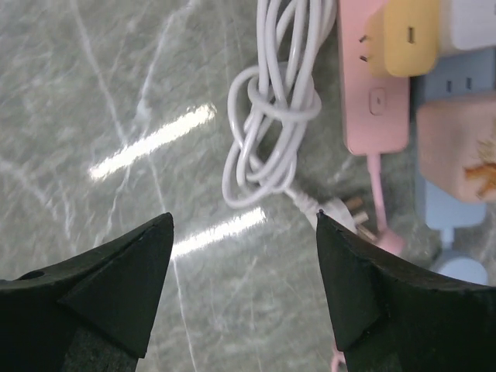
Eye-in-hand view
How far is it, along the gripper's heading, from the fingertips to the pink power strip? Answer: ~101 mm
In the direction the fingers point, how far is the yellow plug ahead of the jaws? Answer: ~88 mm
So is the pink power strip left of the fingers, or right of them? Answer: right
